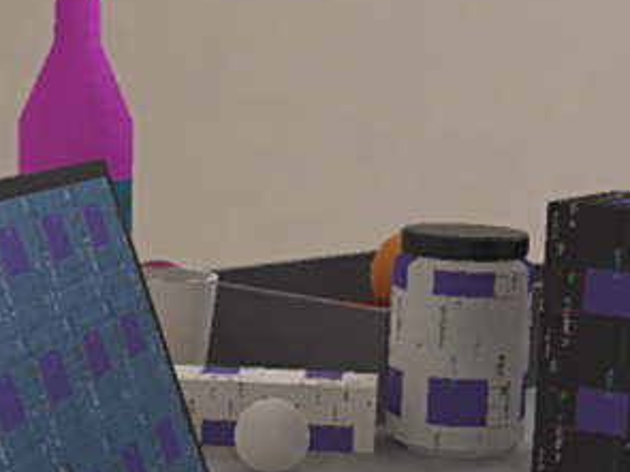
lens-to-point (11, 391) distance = 63.0 cm.
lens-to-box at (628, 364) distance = 84.7 cm.
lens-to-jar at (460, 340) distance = 101.2 cm.
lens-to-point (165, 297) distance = 109.5 cm.
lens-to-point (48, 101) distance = 111.4 cm.
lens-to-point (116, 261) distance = 78.4 cm.
